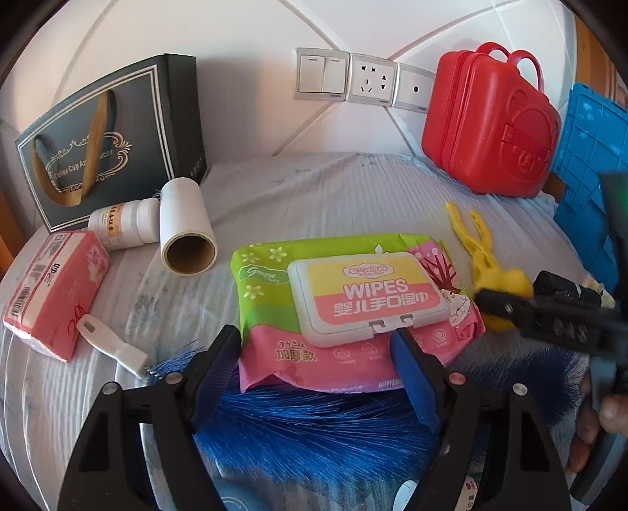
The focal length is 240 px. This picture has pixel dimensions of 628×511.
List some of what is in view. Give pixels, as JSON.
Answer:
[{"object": "blue feather duster", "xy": [314, 425]}]

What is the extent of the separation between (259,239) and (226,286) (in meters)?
0.06

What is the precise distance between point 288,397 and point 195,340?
0.253 feet

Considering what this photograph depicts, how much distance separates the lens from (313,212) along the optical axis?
243 mm

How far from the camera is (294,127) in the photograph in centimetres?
33.1

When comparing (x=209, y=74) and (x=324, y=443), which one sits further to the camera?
(x=209, y=74)

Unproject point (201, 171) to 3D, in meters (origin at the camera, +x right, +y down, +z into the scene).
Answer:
(-0.153, -0.129, 0.287)

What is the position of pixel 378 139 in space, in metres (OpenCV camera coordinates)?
(0.114, -0.224, 0.373)

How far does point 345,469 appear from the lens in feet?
0.29

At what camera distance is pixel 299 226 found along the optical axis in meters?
0.23

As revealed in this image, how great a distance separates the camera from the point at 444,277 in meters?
0.15

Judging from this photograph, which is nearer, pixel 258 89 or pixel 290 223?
pixel 290 223

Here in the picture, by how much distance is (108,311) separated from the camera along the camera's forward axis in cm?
13.9

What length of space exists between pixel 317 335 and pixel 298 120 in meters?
0.34

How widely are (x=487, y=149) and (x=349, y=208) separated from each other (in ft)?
0.75

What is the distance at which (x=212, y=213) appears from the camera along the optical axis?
0.23 metres

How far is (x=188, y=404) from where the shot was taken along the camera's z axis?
6.1cm
